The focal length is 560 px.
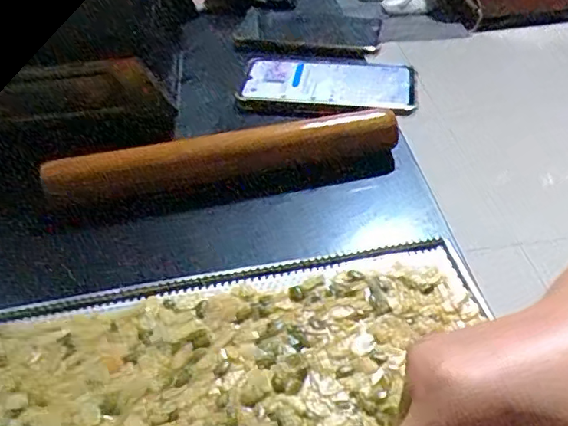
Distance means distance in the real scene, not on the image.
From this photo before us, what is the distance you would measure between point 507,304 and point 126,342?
7.750 ft

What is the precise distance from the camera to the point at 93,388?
1.031 feet

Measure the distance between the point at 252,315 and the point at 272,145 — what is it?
14.7 centimetres

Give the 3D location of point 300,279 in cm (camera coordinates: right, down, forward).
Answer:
(1.1, 4.4, 36.9)

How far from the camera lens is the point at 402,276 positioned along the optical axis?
364 millimetres

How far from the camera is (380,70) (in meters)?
0.552

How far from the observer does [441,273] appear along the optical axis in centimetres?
36.4

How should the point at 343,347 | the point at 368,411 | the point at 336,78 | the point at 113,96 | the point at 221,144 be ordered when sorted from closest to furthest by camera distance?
the point at 368,411, the point at 343,347, the point at 221,144, the point at 113,96, the point at 336,78

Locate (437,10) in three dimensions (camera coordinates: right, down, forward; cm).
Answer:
(69.1, -91.3, 250.5)

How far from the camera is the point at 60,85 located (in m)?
0.456

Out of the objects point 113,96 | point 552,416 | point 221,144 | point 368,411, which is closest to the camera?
point 552,416

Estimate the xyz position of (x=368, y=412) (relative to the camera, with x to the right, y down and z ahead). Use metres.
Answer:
(0.045, 0.106, 0.296)

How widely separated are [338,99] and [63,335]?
1.020ft

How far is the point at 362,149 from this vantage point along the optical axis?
1.475 feet

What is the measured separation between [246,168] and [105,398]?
198 millimetres

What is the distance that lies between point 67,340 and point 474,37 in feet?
8.076

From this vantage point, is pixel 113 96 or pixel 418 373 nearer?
pixel 418 373

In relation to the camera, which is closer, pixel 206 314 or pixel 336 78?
pixel 206 314

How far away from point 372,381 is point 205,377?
94 mm

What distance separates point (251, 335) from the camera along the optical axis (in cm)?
33.3

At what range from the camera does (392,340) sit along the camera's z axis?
0.327 m

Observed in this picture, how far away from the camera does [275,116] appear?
53.6 centimetres

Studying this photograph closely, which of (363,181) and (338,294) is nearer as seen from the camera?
(338,294)
